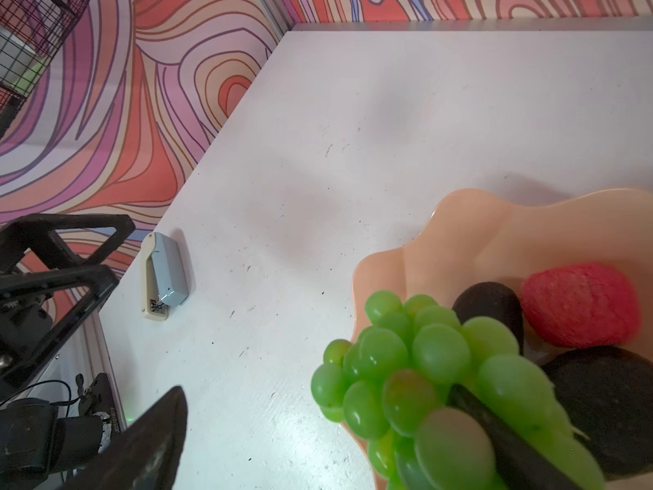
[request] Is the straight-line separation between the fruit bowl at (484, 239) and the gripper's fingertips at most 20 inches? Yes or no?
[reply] Yes.
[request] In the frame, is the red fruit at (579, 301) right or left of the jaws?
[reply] right
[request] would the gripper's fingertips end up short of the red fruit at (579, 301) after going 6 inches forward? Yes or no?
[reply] No.
